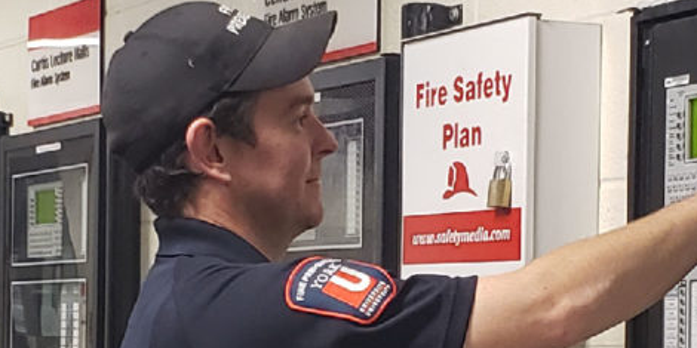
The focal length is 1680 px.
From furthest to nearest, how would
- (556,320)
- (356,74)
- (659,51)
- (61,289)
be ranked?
1. (61,289)
2. (356,74)
3. (659,51)
4. (556,320)

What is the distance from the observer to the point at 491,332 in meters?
1.79

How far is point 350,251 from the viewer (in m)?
2.96

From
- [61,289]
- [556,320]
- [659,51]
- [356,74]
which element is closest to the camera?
[556,320]

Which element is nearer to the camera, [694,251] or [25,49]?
[694,251]

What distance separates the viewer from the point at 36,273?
159 inches

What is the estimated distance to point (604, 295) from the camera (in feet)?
5.91

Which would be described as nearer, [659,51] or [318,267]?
[318,267]

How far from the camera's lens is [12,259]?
4.16 m

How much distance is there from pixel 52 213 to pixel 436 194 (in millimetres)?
1574

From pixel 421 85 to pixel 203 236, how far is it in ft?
2.49

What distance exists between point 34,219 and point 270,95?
2120 millimetres

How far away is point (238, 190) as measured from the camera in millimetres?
2053

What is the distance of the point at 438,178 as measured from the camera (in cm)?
265

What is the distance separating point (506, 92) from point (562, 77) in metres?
0.09

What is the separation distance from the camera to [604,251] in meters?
1.81

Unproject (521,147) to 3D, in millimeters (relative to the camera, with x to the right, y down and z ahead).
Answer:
(253, -39, 2445)

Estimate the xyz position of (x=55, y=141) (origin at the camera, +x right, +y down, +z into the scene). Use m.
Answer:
(-0.68, -0.08, 3.92)

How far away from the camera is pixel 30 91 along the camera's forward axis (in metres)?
4.20

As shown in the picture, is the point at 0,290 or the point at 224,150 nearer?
the point at 224,150

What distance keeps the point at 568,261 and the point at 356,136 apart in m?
1.19

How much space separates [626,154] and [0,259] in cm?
223

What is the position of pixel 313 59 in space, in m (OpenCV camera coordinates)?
(-0.04, -0.14, 2.08)
